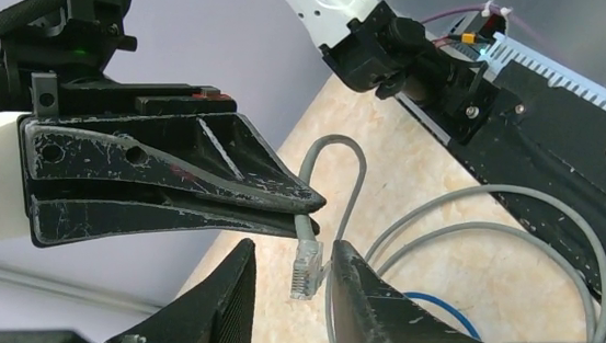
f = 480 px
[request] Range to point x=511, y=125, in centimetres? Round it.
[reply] 48 cm from the camera.
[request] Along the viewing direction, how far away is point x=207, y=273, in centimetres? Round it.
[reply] 92 cm.
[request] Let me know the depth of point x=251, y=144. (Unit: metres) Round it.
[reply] 0.24 m.
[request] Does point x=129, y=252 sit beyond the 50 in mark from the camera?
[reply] nope
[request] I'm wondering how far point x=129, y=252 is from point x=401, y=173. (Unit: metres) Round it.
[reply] They're about 0.65 m apart.
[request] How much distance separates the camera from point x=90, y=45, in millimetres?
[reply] Somewhere near 292 mm.
